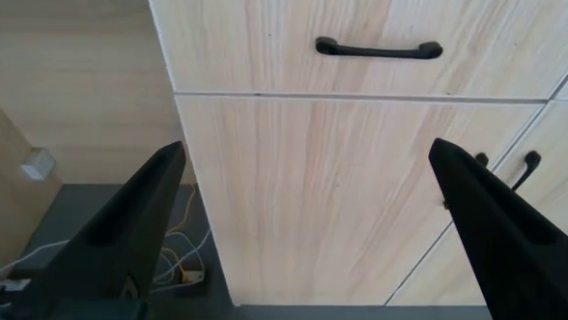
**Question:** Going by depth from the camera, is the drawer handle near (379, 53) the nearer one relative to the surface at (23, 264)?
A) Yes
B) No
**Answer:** A) Yes

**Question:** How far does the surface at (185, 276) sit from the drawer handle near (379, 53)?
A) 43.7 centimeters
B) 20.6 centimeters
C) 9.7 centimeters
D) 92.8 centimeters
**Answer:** D) 92.8 centimeters

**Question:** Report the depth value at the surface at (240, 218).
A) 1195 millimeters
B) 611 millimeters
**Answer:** B) 611 millimeters

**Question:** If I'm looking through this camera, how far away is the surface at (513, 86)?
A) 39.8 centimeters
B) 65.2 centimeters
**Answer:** A) 39.8 centimeters

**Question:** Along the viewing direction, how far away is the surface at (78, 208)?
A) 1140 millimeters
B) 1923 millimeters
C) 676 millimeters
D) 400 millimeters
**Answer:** A) 1140 millimeters

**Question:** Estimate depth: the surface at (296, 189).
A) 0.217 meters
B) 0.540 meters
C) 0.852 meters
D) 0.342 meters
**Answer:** B) 0.540 meters

